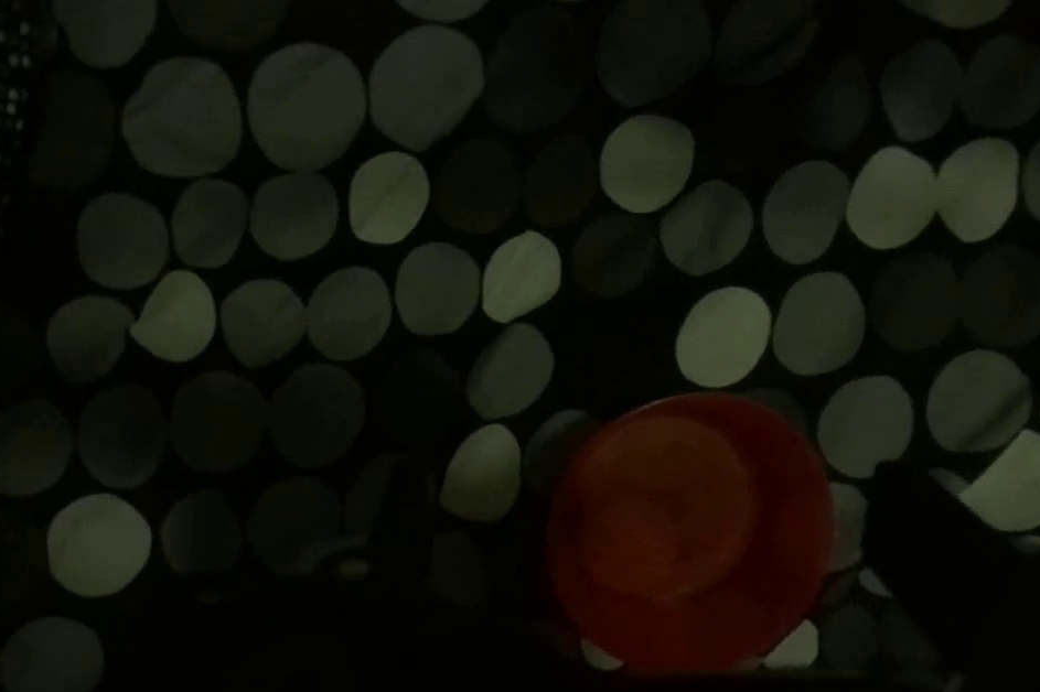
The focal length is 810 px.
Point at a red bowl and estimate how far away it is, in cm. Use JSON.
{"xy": [690, 532], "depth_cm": 37.1}
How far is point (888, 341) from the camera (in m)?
0.357
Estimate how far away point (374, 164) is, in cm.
35.6
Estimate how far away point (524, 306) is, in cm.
36.2
